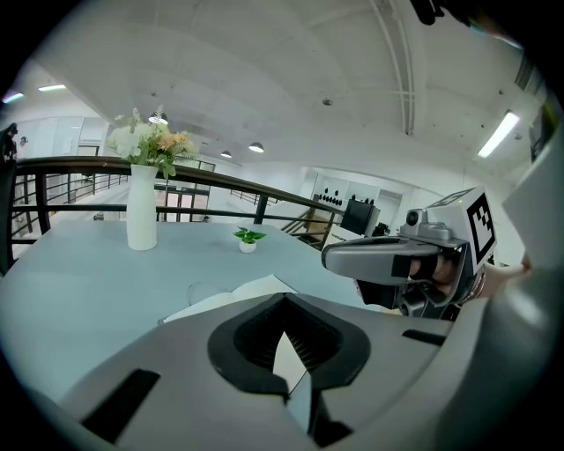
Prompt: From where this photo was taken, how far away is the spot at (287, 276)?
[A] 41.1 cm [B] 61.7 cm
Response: [A] 41.1 cm

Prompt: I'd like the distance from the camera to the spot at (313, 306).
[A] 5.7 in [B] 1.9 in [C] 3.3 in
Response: [C] 3.3 in

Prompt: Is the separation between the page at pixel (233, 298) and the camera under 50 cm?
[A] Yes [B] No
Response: [A] Yes

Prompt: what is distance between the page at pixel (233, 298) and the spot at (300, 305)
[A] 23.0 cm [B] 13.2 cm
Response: [A] 23.0 cm

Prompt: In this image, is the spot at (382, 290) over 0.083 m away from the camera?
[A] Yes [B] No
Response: [A] Yes

